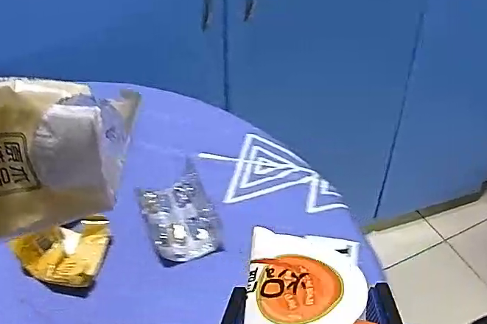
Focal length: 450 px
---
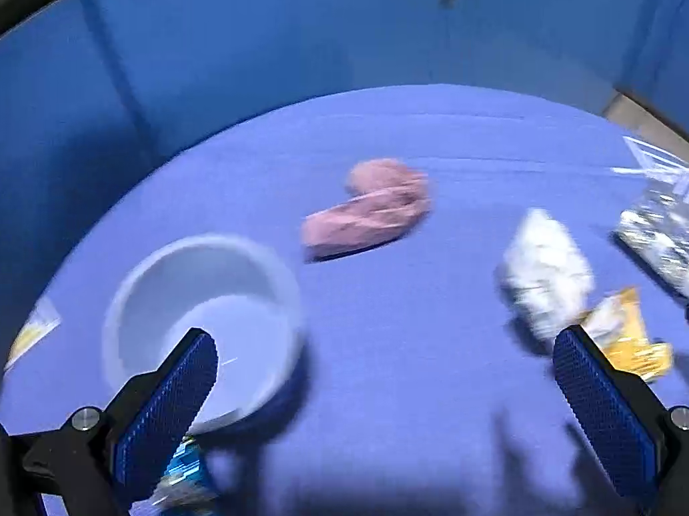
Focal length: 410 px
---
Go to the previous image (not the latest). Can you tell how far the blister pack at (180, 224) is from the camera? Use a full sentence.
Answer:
In camera coordinates, the blister pack at (180, 224) has a depth of 30.1cm.
